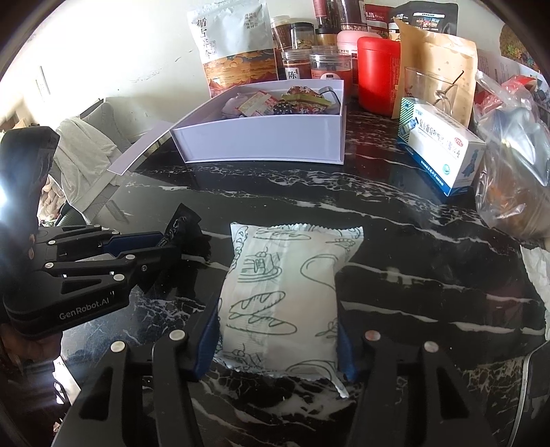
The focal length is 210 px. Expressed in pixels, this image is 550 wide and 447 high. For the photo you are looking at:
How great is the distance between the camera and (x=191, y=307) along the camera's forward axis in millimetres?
149

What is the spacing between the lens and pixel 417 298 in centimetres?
12.3

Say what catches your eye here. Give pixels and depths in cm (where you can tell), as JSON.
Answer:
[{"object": "tall printed bag", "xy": [237, 45]}, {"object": "card", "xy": [184, 224], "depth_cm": 17.0}, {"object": "blue-and-white medicine box", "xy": [443, 151], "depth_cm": 15.7}, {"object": "white snack packet", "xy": [282, 296], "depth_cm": 9.2}, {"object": "clear plastic bag", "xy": [516, 165]}]

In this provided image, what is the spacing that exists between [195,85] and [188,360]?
2.779 ft

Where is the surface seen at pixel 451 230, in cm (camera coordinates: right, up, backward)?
(16.9, 0.6, -14.8)

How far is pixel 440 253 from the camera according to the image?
0.138 m

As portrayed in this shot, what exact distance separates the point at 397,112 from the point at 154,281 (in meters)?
0.428

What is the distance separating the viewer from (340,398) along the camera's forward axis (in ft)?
0.313

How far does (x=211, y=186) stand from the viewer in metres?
0.239

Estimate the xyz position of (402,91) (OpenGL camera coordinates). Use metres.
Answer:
(0.208, 0.234, -0.231)

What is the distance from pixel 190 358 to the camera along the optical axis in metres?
0.066

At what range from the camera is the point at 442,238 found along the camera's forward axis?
0.478 feet

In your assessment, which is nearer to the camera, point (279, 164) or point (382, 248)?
point (382, 248)

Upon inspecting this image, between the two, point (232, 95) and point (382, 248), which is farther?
point (232, 95)

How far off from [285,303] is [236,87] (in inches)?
17.81

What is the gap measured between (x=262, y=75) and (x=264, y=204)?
346 mm

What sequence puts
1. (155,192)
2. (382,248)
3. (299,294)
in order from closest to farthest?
1. (299,294)
2. (382,248)
3. (155,192)

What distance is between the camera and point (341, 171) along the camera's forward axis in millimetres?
218
